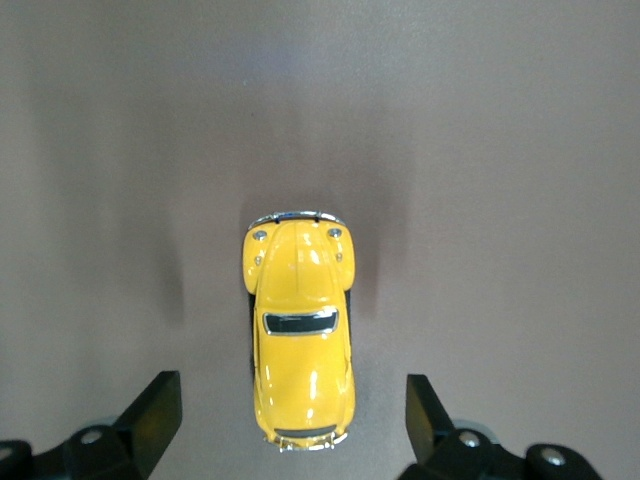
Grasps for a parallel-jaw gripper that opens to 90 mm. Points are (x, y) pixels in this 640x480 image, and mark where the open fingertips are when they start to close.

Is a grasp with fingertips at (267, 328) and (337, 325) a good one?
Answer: No

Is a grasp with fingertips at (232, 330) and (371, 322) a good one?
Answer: Yes

